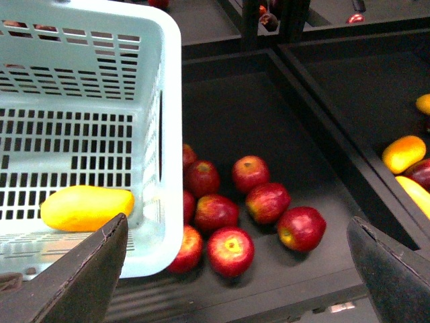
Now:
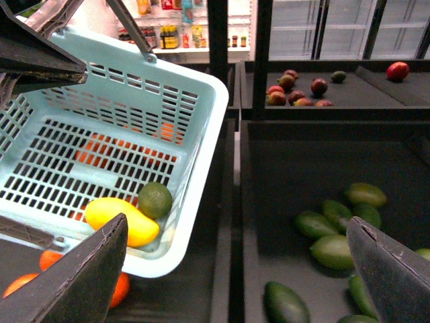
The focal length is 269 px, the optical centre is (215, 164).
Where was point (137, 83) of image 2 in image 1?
[53, 36]
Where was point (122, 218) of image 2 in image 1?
on the gripper
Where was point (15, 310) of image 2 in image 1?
on the gripper
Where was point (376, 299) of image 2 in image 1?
on the gripper
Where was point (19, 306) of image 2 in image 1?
on the gripper
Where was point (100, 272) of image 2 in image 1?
on the gripper
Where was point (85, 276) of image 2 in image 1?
on the gripper
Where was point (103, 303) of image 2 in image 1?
on the gripper
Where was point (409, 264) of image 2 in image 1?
on the gripper
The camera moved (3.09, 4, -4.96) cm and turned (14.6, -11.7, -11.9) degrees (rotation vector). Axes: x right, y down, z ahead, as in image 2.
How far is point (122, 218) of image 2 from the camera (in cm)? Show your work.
Match in image 1: it moves with the camera, so can't triangulate
Depth: about 9.4 cm
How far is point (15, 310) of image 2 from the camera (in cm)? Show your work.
Match in image 1: it moves with the camera, so can't triangulate
Depth: about 5.8 cm
